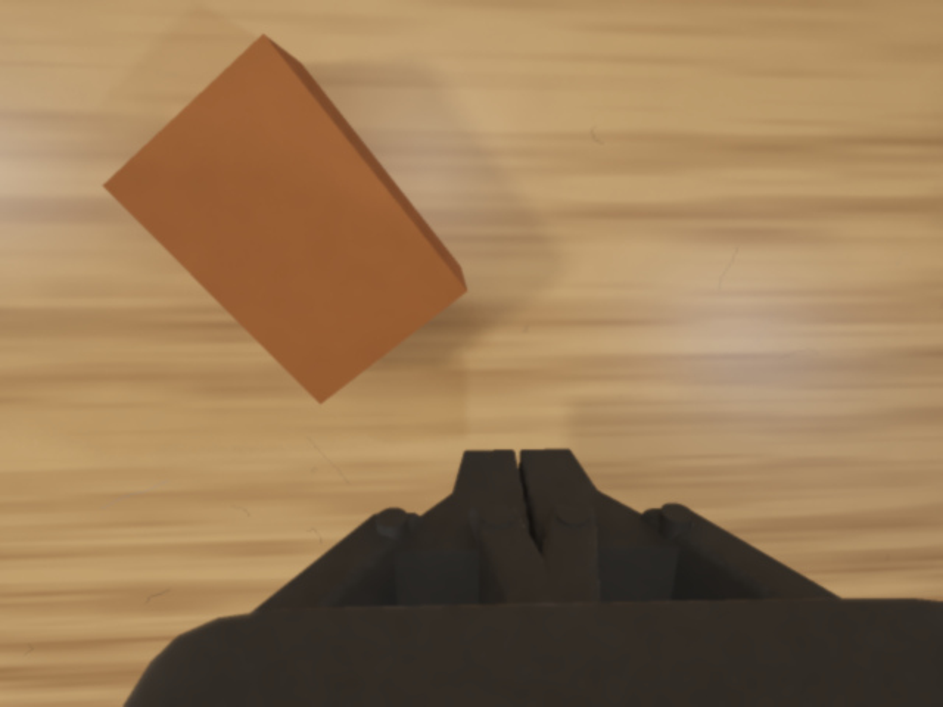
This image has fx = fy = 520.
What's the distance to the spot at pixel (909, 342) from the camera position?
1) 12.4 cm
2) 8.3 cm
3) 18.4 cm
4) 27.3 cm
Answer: 1
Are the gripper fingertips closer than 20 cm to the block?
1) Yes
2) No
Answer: 1
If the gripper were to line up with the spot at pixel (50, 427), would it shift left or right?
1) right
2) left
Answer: 2
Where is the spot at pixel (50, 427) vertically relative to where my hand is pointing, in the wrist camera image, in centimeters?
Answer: 0.5 cm up
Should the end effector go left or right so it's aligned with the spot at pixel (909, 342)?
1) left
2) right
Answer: 2
